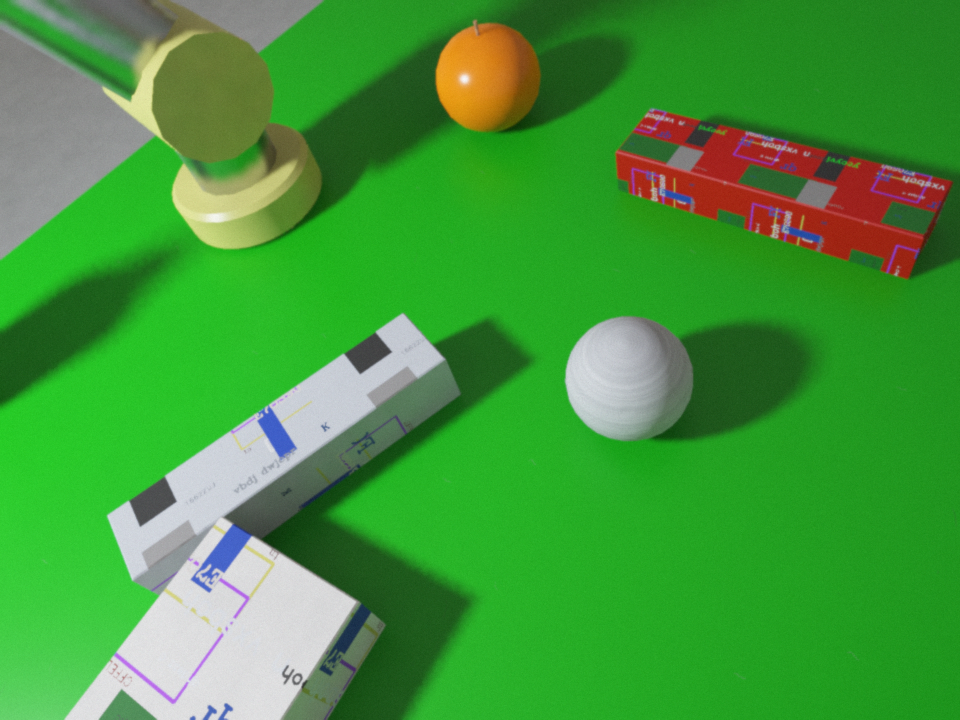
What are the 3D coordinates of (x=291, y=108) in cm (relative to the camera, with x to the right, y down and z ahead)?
(-16.1, -21.5, 62.7)

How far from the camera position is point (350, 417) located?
0.384m

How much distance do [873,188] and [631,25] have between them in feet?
0.902

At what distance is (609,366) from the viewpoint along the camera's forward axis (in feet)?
1.122

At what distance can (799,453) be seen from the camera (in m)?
0.361

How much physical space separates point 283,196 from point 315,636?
313 mm

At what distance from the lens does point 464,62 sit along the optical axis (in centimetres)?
50.0

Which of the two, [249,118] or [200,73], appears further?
[249,118]

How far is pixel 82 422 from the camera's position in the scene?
18.60 inches

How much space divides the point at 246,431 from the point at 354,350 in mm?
72

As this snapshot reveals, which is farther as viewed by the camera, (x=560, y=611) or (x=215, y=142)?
(x=215, y=142)

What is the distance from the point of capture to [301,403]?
39.6 cm

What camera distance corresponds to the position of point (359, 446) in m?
0.397

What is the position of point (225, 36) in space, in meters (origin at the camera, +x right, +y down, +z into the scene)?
(-0.152, -0.193, 0.438)

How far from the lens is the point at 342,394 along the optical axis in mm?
394

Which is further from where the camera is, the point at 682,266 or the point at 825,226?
the point at 682,266

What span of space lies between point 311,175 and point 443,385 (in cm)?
22.2

